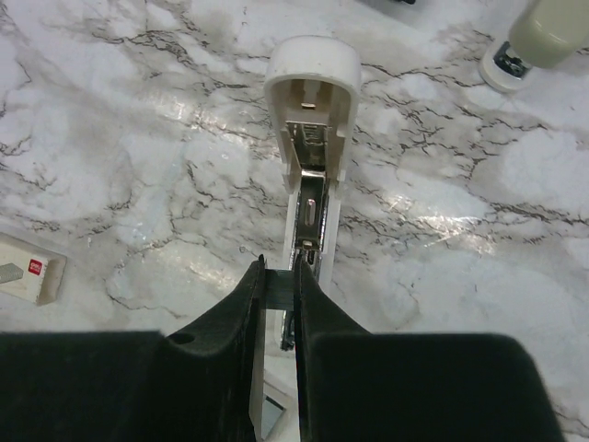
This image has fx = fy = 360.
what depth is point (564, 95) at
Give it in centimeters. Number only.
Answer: 20.0
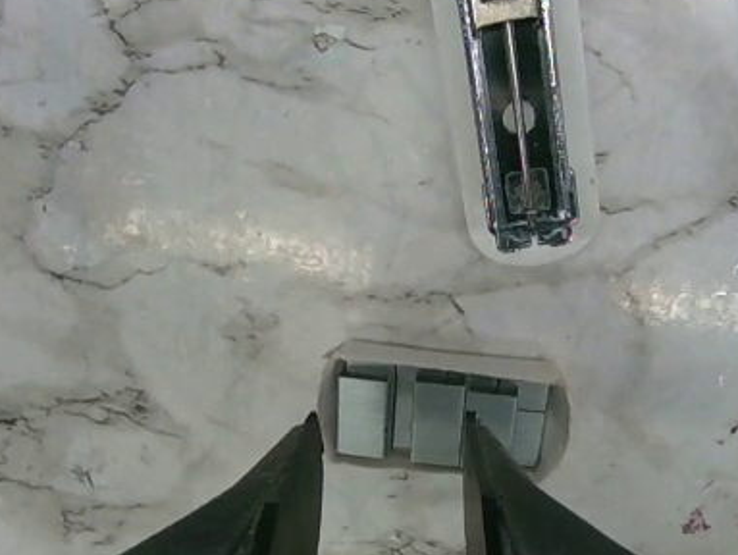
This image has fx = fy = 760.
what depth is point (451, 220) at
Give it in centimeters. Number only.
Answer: 18.1
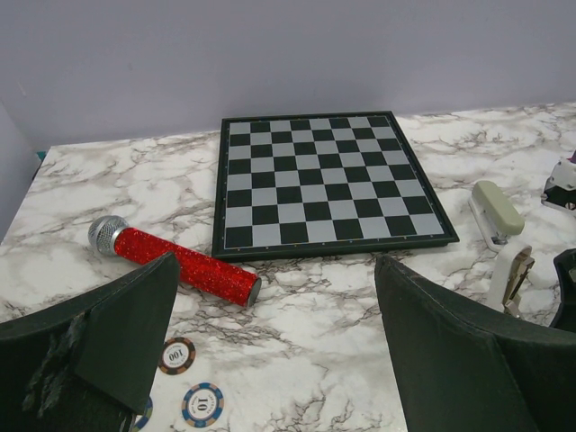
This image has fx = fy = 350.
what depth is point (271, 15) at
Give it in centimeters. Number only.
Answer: 53.8
